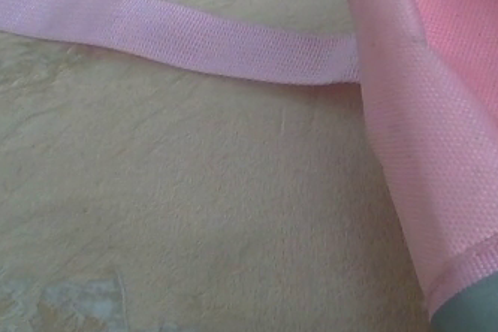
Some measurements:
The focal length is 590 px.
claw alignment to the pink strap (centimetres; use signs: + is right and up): (-4.6, +0.4)
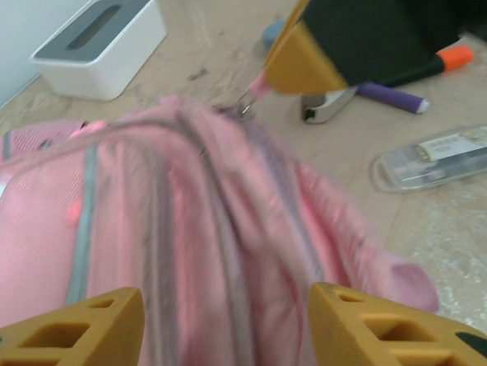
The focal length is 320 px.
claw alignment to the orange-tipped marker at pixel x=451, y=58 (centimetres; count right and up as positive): (+24.9, +3.9)
